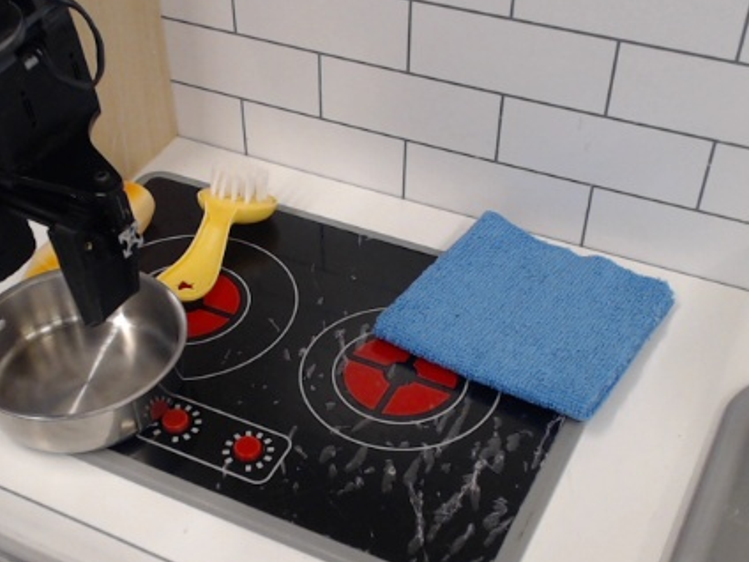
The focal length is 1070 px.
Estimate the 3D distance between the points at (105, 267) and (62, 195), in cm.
3.0
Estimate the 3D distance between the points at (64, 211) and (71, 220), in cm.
1.2
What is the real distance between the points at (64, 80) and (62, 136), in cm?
1.9
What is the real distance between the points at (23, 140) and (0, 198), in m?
0.04
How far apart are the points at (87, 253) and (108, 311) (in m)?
0.04
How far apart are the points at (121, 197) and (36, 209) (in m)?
0.03
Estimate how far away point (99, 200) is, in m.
0.36
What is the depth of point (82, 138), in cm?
37.5
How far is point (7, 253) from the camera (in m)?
0.43
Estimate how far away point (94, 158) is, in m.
0.37
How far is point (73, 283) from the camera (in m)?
0.39
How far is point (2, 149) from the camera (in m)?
0.36
